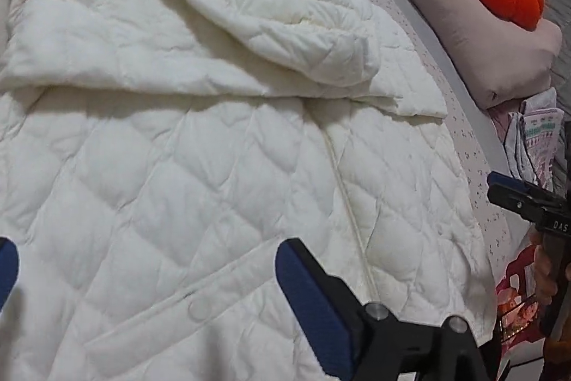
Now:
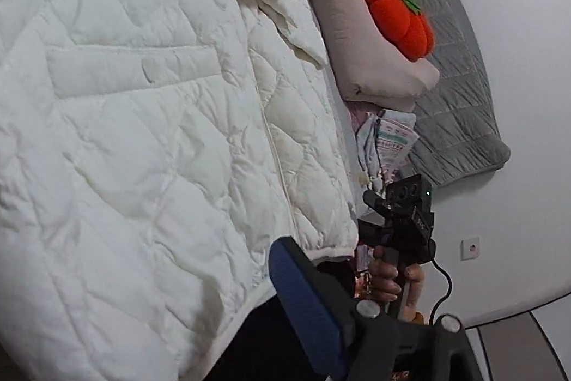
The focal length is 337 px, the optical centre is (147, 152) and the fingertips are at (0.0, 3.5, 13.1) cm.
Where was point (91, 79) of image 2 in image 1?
[129, 359]
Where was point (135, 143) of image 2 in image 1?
out of view
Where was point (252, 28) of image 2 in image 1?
[342, 152]
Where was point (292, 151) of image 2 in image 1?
[394, 294]
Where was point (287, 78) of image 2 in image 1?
[389, 203]
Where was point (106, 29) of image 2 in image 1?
[143, 298]
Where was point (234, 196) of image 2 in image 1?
out of view
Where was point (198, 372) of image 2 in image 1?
out of view
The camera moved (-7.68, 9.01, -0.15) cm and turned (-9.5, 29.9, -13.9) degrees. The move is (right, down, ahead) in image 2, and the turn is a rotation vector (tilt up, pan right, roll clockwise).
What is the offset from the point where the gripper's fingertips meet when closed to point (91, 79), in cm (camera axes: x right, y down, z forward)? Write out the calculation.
Same point in image 1: (129, 359)
Lens distortion: too large to triangulate
Depth by eye ≈ 13.2 cm
Right of the camera = (x - centre x) × depth / focal length = (91 - 147) × 13.2 / 337 = -2.2 cm
Down from the camera = (y - centre y) × depth / focal length = (79 - 152) × 13.2 / 337 = -2.9 cm
From the fingertips = (right, down, depth) - fingertips = (-2.2, -2.9, 13.2) - (0.0, 3.5, 13.1) = (-2.2, -6.4, 0.1) cm
Would closing now pinch that exact spot? no
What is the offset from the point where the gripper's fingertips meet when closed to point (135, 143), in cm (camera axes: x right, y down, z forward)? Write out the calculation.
Same point in image 1: out of view, so can't triangulate
Depth by eye ≈ 13.9 cm
Right of the camera = (x - centre x) × depth / focal length = (135 - 147) × 13.9 / 337 = -0.5 cm
Down from the camera = (y - centre y) × depth / focal length = (143 - 152) × 13.9 / 337 = -0.4 cm
From the fingertips = (right, down, depth) - fingertips = (-0.5, -0.4, 13.9) - (0.0, 3.5, 13.1) = (-0.5, -3.9, 0.8) cm
Would closing now pinch that exact spot? no
